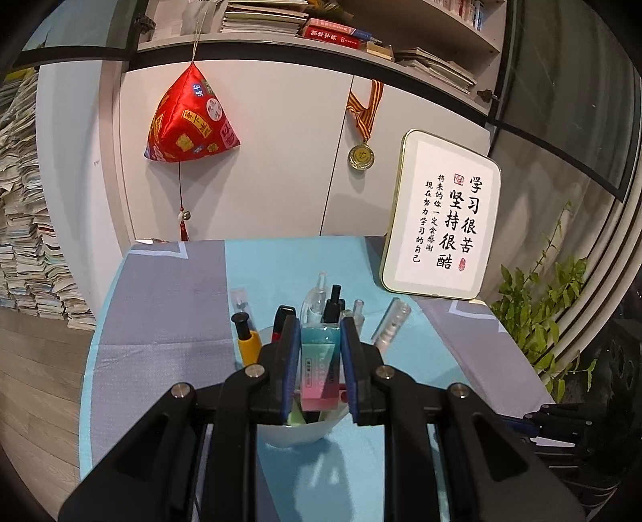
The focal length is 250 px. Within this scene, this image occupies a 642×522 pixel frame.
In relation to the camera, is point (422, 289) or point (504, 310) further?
point (504, 310)

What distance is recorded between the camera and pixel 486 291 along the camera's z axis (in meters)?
0.779

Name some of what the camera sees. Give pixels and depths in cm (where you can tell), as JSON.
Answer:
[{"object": "medal", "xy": [361, 154], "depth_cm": 55.5}, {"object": "eraser", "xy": [318, 369], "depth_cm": 11.5}, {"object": "green plant", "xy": [541, 304]}, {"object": "framed calligraphy sign", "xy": [441, 233], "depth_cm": 33.7}, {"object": "shelf", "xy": [294, 43]}, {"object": "cup", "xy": [299, 432], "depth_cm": 12.1}]

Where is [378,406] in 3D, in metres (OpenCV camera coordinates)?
(0.018, 0.047, 0.068)

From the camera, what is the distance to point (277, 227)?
63.8 centimetres

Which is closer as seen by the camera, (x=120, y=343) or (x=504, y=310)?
(x=120, y=343)

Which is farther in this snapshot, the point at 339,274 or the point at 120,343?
the point at 339,274

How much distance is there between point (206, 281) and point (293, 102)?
0.404 meters

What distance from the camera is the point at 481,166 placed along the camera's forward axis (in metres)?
0.318

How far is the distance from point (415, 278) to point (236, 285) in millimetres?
255

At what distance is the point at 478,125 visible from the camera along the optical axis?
58.0 centimetres

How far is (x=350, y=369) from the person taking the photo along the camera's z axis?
0.087 m

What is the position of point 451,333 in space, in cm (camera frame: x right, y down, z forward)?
(18.3, 10.1, 30.6)

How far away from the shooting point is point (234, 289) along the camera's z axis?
0.990ft

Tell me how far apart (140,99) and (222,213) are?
35.6cm

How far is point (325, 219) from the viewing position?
665 millimetres

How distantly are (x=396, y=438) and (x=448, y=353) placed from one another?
0.279 metres

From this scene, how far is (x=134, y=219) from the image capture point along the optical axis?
19.30 inches
